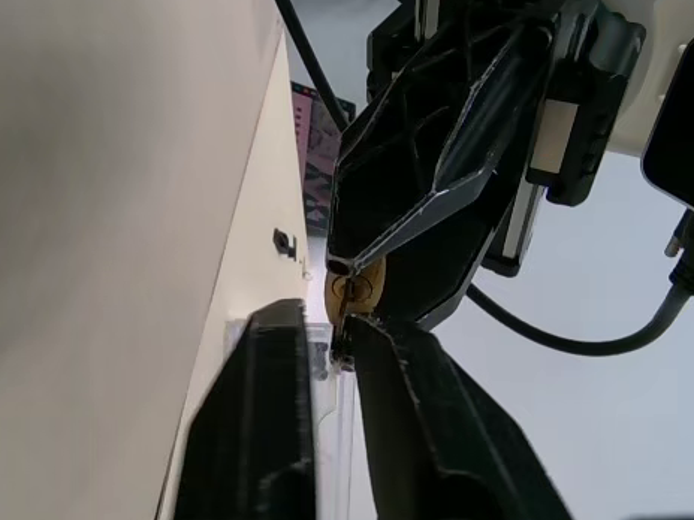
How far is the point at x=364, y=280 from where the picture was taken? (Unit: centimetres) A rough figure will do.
11 centimetres

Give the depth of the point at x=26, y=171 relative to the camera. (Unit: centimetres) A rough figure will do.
19 centimetres

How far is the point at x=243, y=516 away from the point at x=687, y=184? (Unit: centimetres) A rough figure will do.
15 centimetres

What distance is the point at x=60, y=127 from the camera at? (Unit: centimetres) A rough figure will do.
22 centimetres

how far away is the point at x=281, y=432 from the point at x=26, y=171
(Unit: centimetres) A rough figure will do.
17 centimetres

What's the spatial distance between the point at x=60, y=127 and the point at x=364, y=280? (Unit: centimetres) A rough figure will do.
17 centimetres

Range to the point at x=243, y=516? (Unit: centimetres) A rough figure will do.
6 centimetres

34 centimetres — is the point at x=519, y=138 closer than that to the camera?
yes

